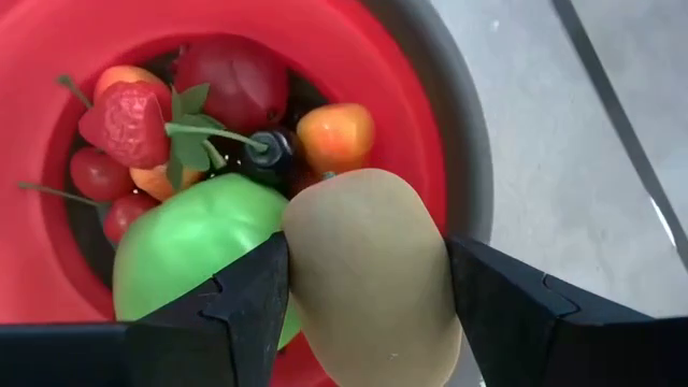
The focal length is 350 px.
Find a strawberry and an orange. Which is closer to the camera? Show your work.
Strawberry: pixel (123, 124), depth ≈ 11.8 cm
Orange: pixel (152, 182), depth ≈ 14.2 cm
Comparison: 11.8 < 14.2
Closer: strawberry
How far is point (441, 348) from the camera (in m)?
0.096
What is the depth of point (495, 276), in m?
0.076
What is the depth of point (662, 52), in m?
0.298
